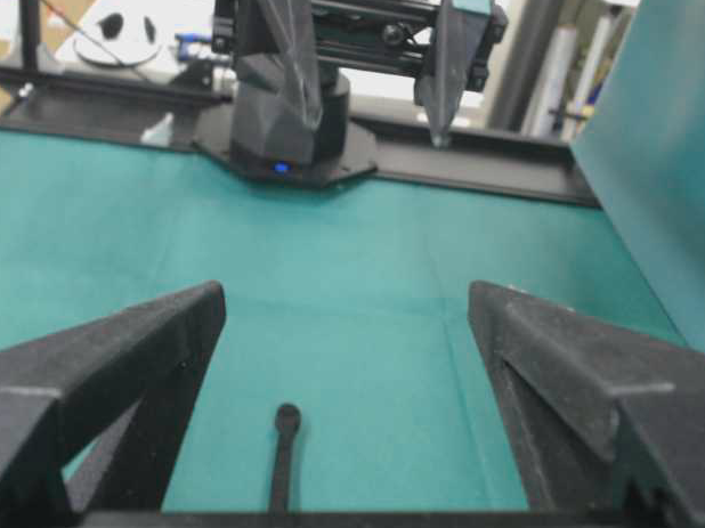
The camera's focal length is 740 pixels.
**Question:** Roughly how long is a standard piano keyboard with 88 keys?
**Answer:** A standard 88-key piano keyboard is about 1.2 metres long, or roughly 4 feet.

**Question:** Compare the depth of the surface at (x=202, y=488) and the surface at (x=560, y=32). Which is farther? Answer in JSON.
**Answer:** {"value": "surface at (x=560, y=32)"}

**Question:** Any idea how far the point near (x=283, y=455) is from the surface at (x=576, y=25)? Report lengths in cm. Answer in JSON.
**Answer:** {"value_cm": 300.8}

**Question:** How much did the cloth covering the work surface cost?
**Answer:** The photo can't tell me what the cloth cost.

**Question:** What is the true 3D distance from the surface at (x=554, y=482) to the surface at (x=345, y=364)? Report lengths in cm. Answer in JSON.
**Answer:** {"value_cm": 44.1}

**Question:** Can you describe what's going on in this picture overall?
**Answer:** A gripper's two dark jaws reach in from the lower left and right over a surface covered in green cloth, with a thin dark rod between them. At the back, a black robotic device stands on a flat, angular base with a small glowing blue light. Behind it is a cluttered area with cables and other odds and ends.

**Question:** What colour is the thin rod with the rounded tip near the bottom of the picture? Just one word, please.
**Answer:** Black

